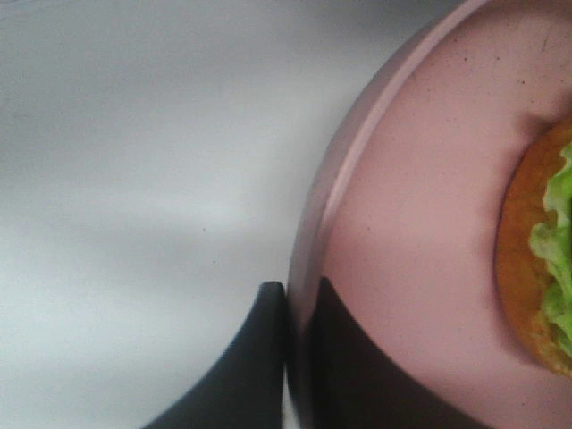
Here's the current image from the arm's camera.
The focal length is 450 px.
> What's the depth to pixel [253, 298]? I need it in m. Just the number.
0.227
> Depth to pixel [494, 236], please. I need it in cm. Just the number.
15.1
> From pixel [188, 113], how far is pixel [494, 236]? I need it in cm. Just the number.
13.7
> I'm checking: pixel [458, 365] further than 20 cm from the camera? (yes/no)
no
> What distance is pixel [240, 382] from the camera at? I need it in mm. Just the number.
73
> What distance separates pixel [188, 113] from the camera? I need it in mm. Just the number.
205
